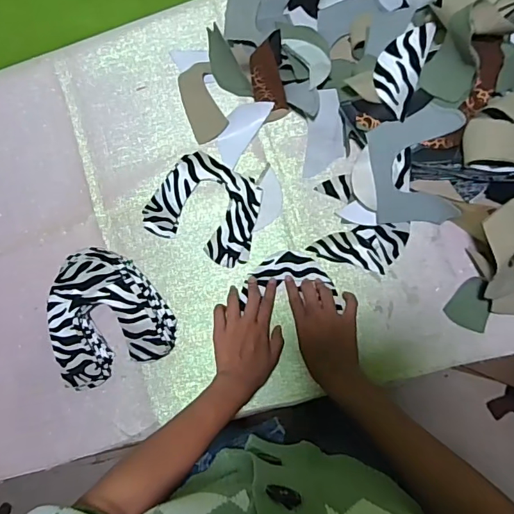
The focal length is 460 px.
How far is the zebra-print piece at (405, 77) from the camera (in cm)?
55.2
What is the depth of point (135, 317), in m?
0.62
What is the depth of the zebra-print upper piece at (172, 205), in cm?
65.8
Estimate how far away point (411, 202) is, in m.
0.57
